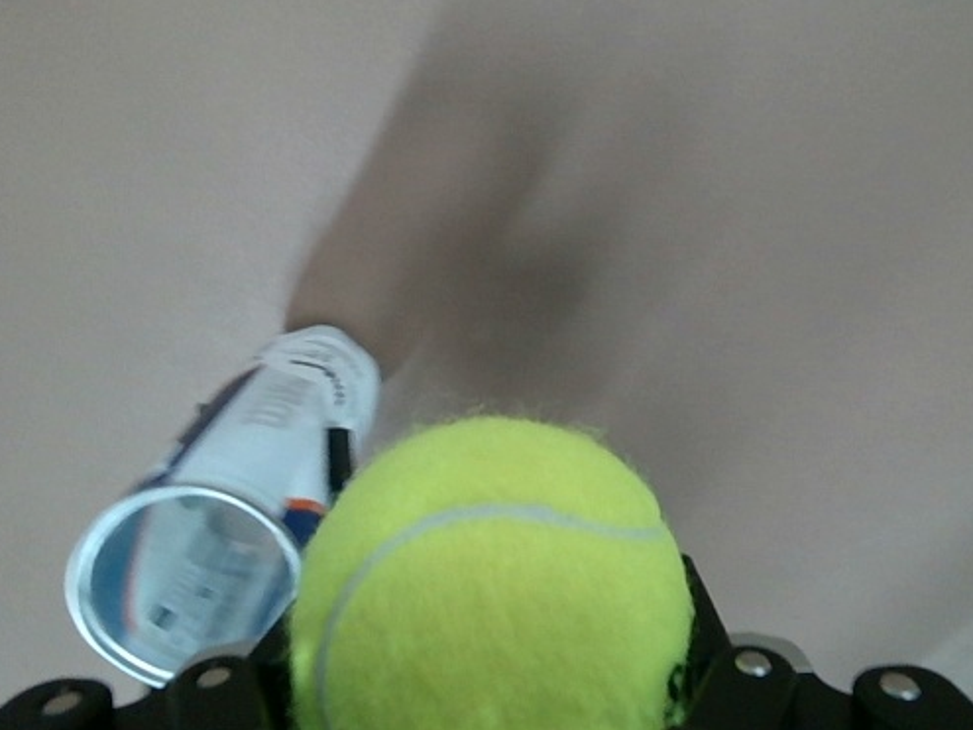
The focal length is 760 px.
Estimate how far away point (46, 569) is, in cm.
55.2
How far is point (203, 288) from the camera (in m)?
0.430
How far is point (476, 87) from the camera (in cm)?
36.9
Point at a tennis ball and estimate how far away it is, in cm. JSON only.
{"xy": [494, 610], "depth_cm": 10.2}
